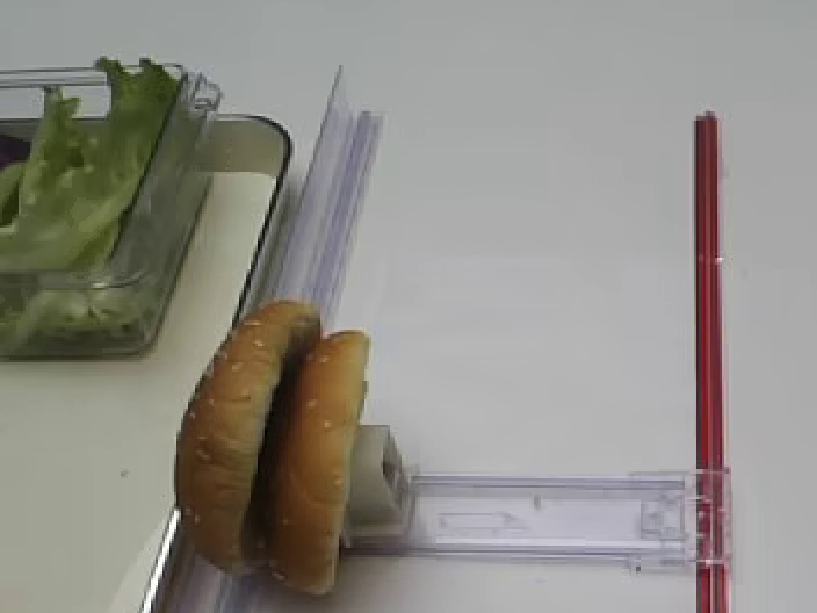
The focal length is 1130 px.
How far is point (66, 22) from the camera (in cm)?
62.3
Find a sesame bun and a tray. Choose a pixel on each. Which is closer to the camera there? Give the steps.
Sesame bun: at (251, 372), depth ≈ 33.7 cm
Tray: at (19, 477), depth ≈ 43.3 cm
Depths: 33.7 < 43.3
Closer: sesame bun
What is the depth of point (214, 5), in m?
0.623
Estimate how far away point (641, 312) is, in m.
0.466
